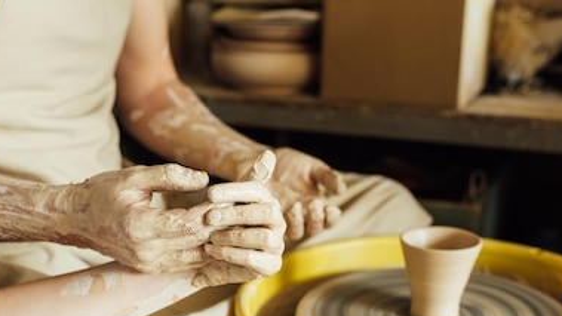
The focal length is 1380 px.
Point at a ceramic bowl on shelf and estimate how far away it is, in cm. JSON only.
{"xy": [264, 66], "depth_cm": 242.6}
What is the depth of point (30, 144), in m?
1.675
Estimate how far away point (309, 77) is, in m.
2.457
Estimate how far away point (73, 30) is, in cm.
169.4
